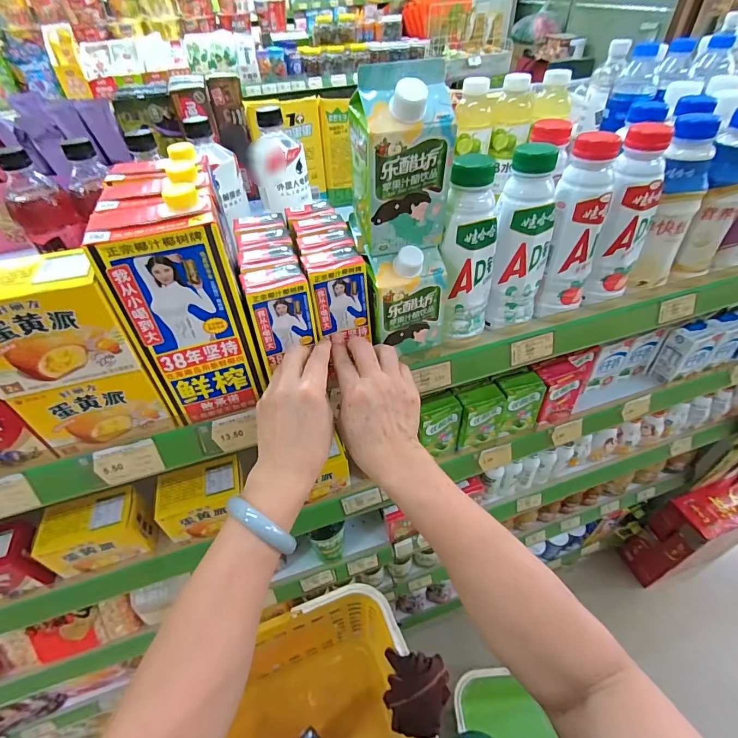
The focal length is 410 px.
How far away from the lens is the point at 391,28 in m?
1.810

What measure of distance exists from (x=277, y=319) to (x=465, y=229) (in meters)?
0.195

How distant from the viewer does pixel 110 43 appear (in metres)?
1.654

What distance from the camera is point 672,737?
0.243 metres

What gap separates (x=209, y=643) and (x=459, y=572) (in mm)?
192

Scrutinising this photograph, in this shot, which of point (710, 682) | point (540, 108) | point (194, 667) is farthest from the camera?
point (710, 682)

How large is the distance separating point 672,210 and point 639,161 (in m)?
0.085

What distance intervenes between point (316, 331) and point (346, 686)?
0.838 metres

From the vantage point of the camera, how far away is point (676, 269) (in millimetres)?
523

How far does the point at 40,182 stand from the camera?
460mm

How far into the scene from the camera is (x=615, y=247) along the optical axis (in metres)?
0.459

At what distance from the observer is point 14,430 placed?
0.355 metres

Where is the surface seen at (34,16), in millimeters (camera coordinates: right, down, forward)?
(-1464, -1543, 1776)

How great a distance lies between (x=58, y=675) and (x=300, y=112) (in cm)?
104.6

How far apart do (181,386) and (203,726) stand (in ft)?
0.829

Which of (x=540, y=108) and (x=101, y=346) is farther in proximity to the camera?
(x=540, y=108)

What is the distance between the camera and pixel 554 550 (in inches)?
49.37

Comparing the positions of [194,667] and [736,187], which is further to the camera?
[736,187]

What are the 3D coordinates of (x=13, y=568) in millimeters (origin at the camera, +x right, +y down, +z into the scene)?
(-426, 239, 486)

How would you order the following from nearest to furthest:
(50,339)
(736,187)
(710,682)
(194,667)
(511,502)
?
(194,667), (50,339), (736,187), (511,502), (710,682)

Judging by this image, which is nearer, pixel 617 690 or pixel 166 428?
pixel 617 690

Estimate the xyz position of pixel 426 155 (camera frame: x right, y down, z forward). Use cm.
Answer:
(4.6, -17.2, 32.7)

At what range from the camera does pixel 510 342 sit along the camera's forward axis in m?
0.489
